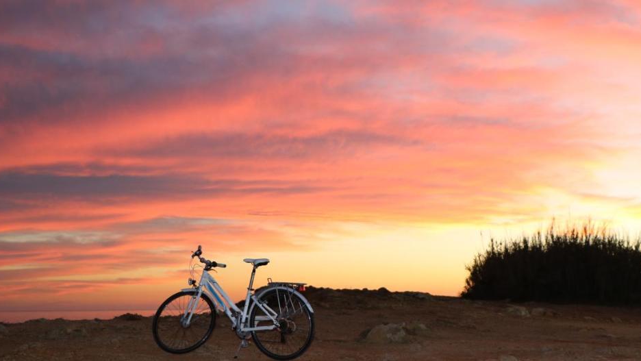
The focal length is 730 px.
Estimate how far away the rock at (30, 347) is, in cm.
985.2
